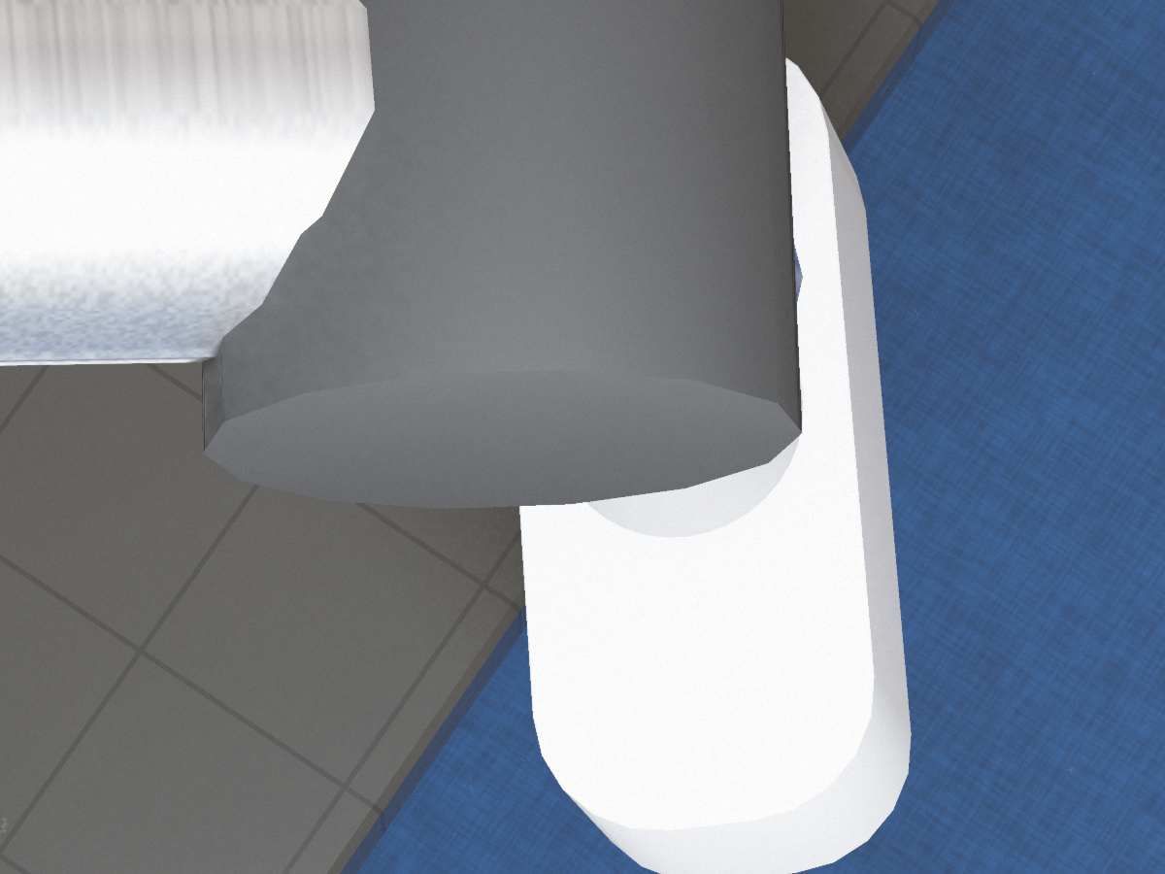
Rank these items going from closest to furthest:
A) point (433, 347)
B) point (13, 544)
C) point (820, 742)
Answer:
point (433, 347) → point (820, 742) → point (13, 544)

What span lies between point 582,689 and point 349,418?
15.6 cm

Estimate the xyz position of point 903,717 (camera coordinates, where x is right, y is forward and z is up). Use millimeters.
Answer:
(53, 887, -46)

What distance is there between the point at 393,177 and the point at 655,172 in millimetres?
35

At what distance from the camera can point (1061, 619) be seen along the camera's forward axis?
1.88 meters

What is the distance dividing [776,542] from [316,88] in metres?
0.18

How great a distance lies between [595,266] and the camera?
0.70 meters

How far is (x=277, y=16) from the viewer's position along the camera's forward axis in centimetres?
70.9

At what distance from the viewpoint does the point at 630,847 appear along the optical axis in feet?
2.89

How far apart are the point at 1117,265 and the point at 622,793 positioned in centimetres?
106.7

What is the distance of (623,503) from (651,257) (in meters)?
0.15

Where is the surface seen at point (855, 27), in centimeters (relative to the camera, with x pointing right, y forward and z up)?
(5.8, 114.2, 8.7)

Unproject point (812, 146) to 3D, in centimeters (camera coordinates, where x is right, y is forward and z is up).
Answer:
(3.8, 88.5, 4.8)

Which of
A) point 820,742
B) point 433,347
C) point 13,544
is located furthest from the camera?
point 13,544

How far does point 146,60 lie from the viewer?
70.2cm

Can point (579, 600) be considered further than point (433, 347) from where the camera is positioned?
Yes

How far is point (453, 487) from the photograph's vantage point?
0.76 metres

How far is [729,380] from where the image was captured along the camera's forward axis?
0.71 metres

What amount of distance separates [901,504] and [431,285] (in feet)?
3.91

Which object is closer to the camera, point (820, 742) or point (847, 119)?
point (820, 742)

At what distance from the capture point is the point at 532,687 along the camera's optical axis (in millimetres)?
868

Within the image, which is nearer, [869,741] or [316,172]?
[316,172]

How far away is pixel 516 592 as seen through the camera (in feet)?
3.65
